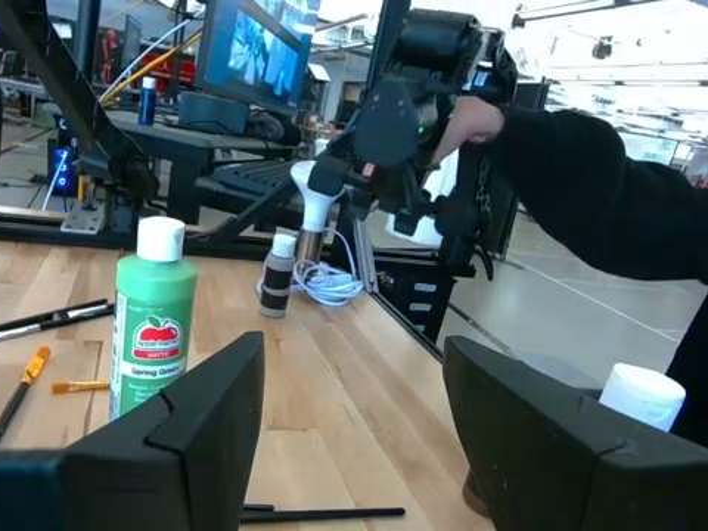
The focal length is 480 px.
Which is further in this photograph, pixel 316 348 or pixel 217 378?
pixel 316 348

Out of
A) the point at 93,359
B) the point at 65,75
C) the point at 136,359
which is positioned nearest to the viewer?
the point at 136,359

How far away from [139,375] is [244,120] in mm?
692

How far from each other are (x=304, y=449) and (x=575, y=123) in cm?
36.2

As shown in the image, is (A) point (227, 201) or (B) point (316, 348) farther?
(A) point (227, 201)

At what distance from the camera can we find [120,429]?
0.200ft

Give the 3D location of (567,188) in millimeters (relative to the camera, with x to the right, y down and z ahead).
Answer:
(189, -69, 443)

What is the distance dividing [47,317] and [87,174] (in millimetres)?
284

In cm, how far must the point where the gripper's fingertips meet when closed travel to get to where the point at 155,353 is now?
22.3

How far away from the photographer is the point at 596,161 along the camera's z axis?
17.14 inches

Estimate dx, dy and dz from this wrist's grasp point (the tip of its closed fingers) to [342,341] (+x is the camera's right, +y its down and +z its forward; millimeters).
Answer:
(-14, 66, 434)

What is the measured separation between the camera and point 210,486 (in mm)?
67

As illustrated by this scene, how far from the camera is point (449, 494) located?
35.8cm

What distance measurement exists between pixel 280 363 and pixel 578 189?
32.0cm

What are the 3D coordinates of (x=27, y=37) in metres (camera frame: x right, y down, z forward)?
(-0.357, -0.250, 0.491)

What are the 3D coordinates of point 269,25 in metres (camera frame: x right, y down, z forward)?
(-0.161, -0.451, 0.890)

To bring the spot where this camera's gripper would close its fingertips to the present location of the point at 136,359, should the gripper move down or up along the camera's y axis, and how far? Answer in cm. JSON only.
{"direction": "down", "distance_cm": 3.9}

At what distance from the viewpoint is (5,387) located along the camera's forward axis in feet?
1.137

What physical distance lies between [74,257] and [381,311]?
407mm

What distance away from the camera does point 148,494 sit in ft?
0.158

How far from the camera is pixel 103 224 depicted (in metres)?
0.652

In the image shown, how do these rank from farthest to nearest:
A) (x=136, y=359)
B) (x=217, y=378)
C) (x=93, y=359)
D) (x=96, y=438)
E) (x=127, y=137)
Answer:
(x=127, y=137) > (x=93, y=359) > (x=136, y=359) > (x=217, y=378) > (x=96, y=438)

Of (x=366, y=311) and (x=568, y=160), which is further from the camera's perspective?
(x=366, y=311)

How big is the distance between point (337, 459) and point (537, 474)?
0.317 meters

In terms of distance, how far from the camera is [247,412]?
8.6 cm

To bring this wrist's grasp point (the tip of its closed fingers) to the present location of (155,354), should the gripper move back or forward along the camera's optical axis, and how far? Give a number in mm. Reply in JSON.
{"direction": "forward", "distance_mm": 181}

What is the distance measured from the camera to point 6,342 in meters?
0.396
